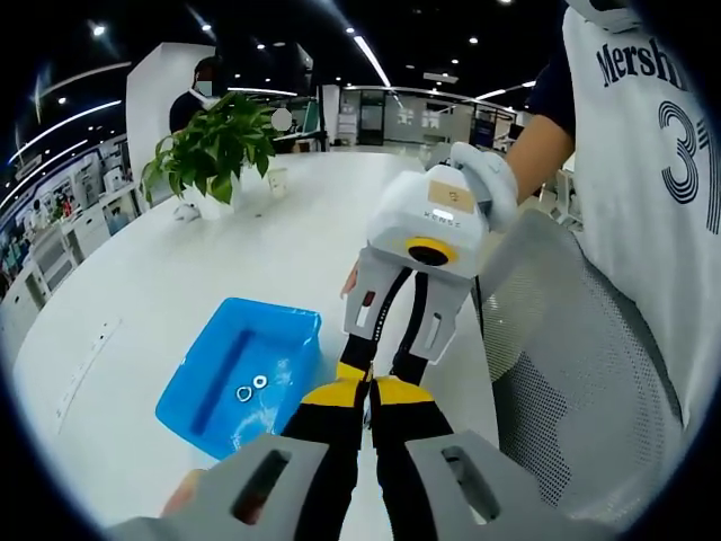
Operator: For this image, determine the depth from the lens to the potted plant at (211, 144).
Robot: 14.7 in.
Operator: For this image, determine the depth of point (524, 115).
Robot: 163.2 in.
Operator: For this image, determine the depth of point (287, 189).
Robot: 30.0 in.
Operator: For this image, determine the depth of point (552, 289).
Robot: 9.1 in.
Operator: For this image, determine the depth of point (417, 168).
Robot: 43.7 in.
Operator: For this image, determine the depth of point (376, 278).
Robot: 6.8 in.
